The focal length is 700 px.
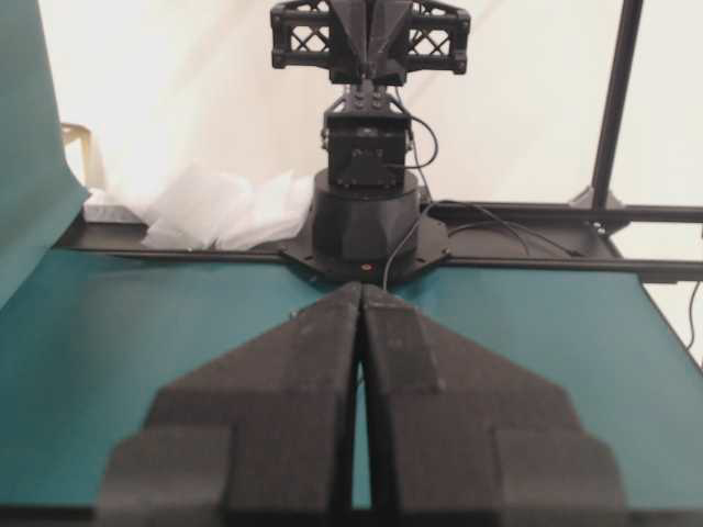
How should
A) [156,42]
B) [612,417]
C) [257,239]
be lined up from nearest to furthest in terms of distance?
[612,417], [257,239], [156,42]

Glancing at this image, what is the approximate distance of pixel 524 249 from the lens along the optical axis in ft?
2.53

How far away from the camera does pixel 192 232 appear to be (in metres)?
0.75

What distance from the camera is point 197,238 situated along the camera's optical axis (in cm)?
74.8

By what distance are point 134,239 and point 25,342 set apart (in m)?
0.20

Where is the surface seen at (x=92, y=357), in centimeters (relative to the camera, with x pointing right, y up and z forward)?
(-20.3, -8.1, 57.5)

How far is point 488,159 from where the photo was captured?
46.94 inches

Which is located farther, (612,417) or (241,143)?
(241,143)

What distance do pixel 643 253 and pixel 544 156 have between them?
244mm

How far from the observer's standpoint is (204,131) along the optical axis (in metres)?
1.20

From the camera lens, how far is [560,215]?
2.756 feet

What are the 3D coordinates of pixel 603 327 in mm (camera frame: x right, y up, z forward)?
(235, -61, 621)

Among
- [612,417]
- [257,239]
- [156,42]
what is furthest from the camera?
[156,42]

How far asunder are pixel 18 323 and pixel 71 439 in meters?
0.17

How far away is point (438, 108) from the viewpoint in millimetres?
1154

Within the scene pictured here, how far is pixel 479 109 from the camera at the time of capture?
1148 mm

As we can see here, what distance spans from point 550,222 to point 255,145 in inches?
22.05

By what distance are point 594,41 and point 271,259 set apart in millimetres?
685

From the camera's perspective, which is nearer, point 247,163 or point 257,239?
point 257,239

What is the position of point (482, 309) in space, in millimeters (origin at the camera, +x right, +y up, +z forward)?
(132, -46, 644)

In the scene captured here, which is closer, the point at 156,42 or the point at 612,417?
the point at 612,417

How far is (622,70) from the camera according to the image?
837 millimetres

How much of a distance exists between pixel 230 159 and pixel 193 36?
21.6cm
